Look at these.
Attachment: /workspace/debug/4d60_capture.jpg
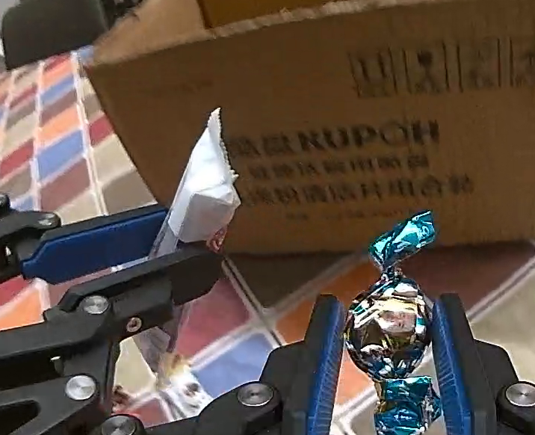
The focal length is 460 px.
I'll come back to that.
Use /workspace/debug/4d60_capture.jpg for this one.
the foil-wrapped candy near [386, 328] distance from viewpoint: 10.8 centimetres
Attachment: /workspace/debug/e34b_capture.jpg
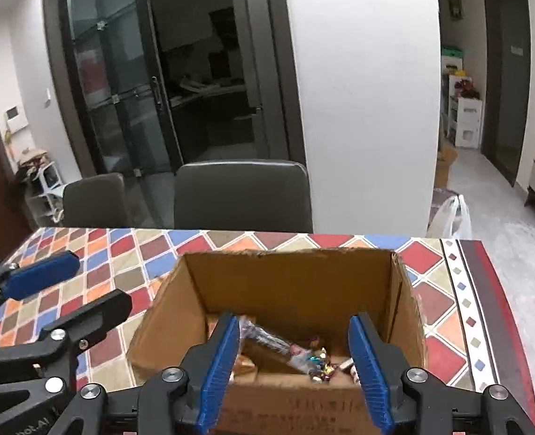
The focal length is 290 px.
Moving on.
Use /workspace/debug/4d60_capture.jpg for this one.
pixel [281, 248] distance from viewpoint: 28.2 centimetres
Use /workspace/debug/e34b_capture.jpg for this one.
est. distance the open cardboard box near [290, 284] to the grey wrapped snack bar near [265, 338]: 7.0 centimetres
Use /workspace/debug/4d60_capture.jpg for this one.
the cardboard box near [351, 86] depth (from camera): 18.2 centimetres
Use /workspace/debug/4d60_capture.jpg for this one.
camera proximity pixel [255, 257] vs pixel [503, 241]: Pixel [503, 241]
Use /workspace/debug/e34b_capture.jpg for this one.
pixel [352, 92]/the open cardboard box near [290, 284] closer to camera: The open cardboard box near [290, 284]
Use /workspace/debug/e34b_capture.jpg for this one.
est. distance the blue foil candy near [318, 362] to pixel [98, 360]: 34.9 centimetres
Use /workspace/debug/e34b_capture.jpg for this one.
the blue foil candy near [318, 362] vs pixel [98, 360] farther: Pixel [98, 360]
